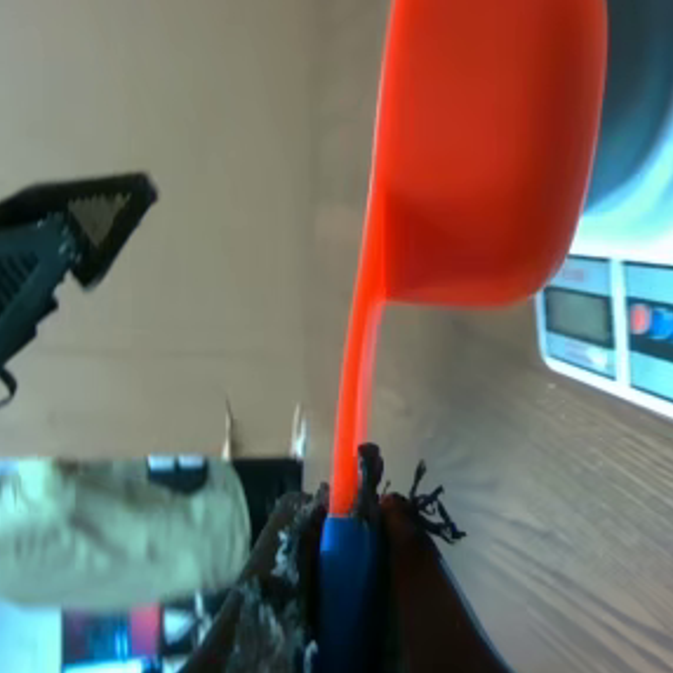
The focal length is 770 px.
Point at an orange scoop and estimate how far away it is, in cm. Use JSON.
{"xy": [495, 62], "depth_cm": 9.5}
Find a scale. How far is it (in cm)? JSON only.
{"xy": [662, 302], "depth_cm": 30.3}
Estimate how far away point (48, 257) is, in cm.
31.2
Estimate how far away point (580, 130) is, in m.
0.099
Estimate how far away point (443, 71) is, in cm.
9.4
